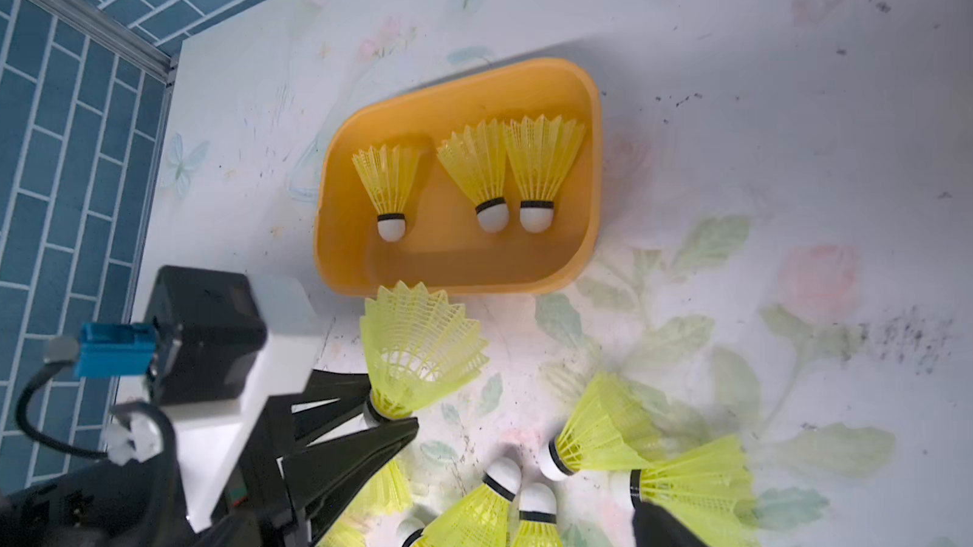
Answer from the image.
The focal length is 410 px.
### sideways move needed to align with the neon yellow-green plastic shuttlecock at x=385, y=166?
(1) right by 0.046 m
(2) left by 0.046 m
(2)

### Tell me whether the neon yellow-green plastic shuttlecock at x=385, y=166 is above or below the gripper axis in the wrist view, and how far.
up by 0.015 m

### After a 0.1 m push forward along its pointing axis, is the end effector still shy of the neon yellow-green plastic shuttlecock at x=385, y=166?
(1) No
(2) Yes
(2)

